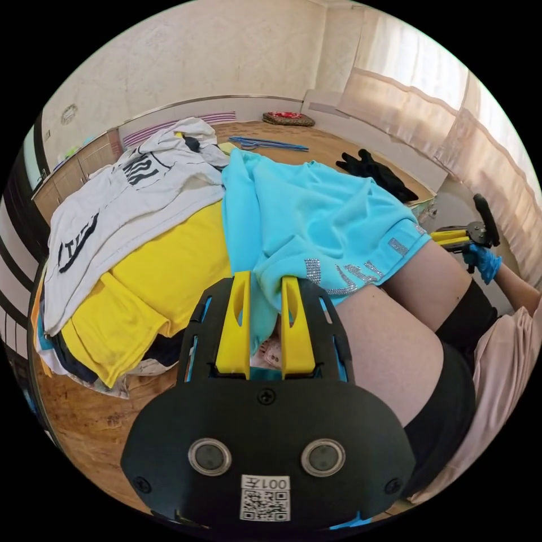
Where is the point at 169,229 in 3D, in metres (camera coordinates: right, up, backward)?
(-0.187, 0.082, -0.247)

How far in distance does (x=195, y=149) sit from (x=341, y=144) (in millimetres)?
1423

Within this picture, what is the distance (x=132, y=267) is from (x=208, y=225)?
15.1cm

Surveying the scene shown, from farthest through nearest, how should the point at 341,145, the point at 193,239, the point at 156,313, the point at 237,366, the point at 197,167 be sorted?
the point at 341,145 → the point at 197,167 → the point at 193,239 → the point at 156,313 → the point at 237,366

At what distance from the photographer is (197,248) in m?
0.246

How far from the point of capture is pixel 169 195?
277 millimetres

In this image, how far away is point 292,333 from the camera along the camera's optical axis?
76 mm

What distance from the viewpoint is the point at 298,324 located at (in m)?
0.080

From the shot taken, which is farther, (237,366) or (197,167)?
(197,167)

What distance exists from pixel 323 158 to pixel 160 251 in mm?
910

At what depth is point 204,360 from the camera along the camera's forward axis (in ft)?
0.203

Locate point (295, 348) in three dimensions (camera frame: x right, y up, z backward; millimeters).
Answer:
(11, -34, -70)

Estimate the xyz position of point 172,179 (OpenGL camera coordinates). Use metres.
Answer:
(-0.244, 0.231, -0.301)

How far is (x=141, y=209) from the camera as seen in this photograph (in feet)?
0.768

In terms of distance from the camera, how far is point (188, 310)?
0.736 feet

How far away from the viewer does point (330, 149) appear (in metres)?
0.902

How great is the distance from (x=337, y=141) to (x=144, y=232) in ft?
6.025

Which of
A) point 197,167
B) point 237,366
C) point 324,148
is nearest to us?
point 237,366

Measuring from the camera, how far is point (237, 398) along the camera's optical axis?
0.148ft

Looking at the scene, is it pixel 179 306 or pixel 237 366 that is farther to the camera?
pixel 179 306

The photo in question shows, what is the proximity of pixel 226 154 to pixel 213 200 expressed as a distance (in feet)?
1.213

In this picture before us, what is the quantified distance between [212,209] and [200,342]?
28.2 cm
